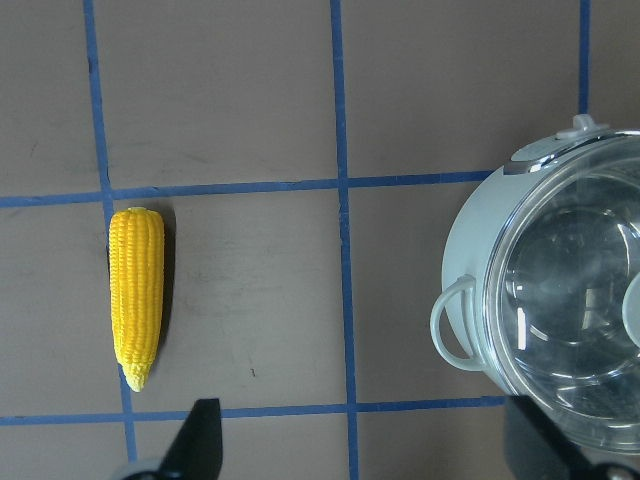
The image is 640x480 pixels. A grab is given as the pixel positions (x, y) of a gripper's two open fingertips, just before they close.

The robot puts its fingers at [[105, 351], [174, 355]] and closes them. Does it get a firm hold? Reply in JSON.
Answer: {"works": false, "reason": "off_balance"}

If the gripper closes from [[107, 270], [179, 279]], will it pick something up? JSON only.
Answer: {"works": true}

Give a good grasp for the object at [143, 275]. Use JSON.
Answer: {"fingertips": [[104, 286], [181, 287]]}

